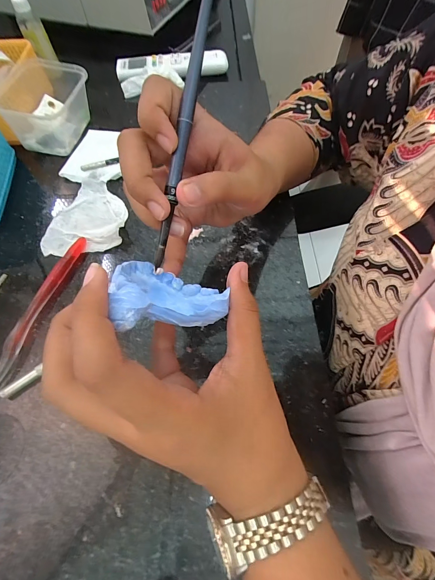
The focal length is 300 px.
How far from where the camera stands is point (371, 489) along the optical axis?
8.32 inches

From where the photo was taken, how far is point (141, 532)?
19.6 cm

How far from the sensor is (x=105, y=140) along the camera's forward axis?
1.184 feet

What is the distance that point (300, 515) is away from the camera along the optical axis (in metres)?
0.14

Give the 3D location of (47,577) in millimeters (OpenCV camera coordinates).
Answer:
(-99, 167, 188)

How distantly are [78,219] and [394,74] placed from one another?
12.22 inches

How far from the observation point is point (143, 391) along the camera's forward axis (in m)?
0.12

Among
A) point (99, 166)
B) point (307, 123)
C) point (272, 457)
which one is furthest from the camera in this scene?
point (99, 166)

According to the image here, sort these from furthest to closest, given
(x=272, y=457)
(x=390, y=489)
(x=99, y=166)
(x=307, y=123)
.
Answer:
(x=99, y=166), (x=307, y=123), (x=390, y=489), (x=272, y=457)

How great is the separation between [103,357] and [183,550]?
0.16 meters

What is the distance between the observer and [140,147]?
0.518ft

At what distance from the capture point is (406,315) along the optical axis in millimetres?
179

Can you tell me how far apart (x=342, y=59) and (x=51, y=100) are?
78.3 cm

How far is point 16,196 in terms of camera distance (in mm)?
333

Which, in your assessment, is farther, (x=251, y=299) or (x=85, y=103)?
(x=85, y=103)

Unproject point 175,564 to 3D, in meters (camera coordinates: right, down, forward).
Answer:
(-0.025, 0.161, 0.188)

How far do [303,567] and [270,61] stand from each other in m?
1.32

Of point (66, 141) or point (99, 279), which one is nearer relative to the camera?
point (99, 279)

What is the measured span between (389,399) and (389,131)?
20.0cm

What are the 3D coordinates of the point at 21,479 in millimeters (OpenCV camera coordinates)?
(-130, 125, 211)

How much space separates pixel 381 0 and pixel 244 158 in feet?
2.41

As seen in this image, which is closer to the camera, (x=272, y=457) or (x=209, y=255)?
(x=272, y=457)

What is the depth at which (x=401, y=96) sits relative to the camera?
208mm
